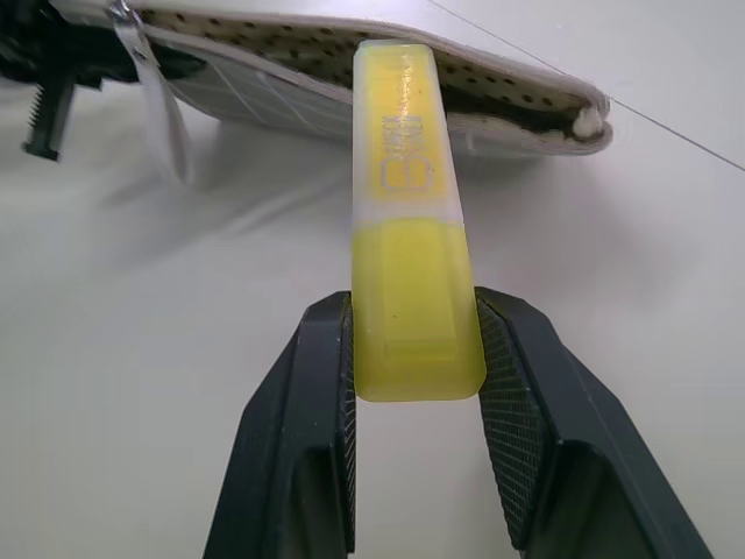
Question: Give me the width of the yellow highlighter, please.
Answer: ~24 mm

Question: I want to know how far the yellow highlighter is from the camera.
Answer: ~98 mm

